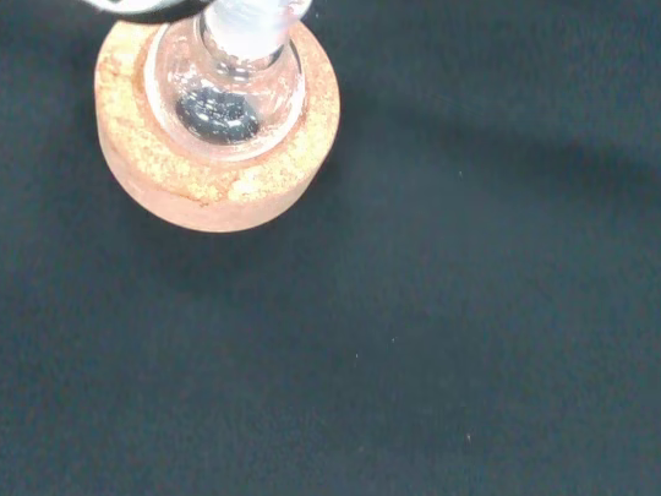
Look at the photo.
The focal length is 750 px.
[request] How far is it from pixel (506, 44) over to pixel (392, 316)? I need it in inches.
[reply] ~5.1 inches
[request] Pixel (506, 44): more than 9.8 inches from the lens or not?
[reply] yep
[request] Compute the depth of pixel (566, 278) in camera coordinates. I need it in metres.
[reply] It's roughly 0.290 metres from the lens.
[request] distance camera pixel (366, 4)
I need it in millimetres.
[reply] It's roughly 300 millimetres from the lens.
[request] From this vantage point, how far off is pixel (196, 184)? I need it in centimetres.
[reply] 23.1 centimetres or so.
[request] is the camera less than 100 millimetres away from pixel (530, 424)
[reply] nope
